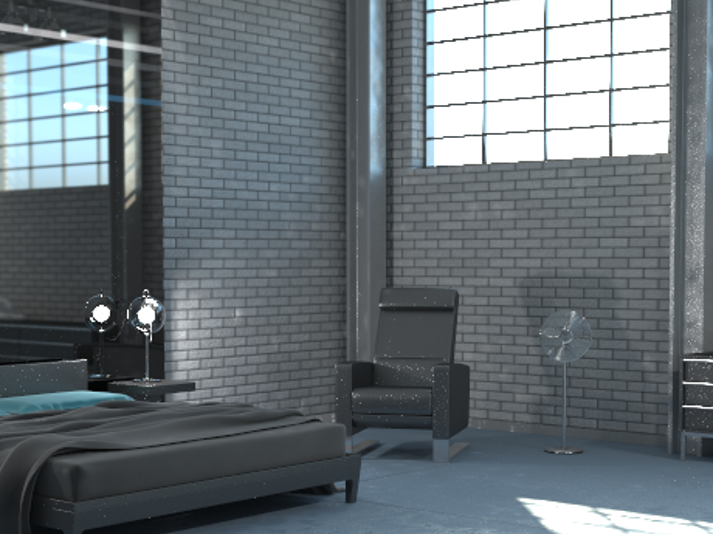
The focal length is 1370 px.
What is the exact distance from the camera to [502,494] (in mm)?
7518

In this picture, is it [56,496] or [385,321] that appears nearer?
[56,496]

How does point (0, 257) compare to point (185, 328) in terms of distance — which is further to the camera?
point (185, 328)

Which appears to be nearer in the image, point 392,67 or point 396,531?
point 396,531

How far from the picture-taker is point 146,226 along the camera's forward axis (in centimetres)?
921

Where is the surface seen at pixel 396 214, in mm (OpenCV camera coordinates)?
(313, -415, 10965)

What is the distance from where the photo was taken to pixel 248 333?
10176mm

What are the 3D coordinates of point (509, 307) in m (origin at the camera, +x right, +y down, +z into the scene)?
(1.14, 0.30, 10.28)

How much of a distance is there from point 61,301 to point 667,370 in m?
4.11

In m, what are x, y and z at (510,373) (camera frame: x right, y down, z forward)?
(1.15, 0.80, 10.27)

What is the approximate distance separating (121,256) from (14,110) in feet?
3.99

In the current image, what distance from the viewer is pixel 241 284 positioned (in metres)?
10.1

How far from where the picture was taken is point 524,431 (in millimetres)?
10179

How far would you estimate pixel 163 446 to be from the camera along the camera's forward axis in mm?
6374

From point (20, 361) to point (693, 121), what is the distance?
4590mm

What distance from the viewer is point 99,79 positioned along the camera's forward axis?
29.3 feet

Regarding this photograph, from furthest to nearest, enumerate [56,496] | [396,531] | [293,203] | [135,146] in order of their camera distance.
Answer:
1. [293,203]
2. [135,146]
3. [396,531]
4. [56,496]

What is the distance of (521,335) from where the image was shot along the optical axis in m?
10.2

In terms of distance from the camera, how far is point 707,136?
29.4 ft

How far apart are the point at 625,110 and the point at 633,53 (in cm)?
40

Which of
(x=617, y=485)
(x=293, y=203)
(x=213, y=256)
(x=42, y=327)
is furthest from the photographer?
(x=293, y=203)

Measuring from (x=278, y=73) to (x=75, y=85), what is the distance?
2.06 meters

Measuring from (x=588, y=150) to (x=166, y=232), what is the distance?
3107 mm
